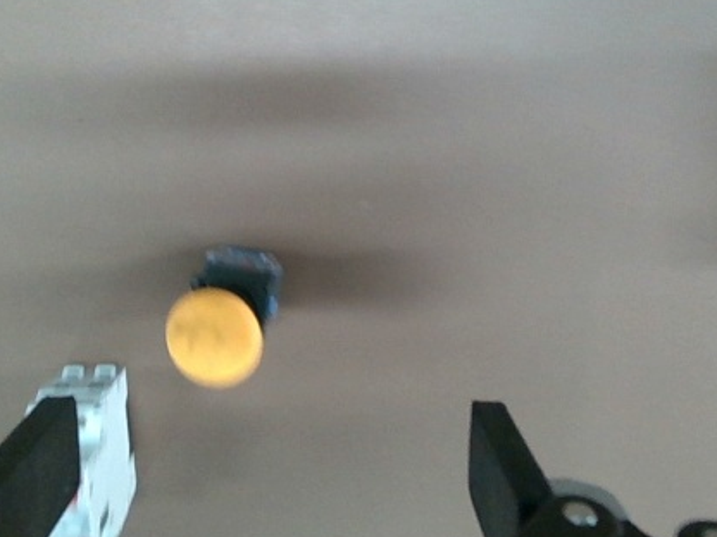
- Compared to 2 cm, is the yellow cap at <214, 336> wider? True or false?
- True.
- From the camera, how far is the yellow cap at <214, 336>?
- Approx. 26.7 cm.
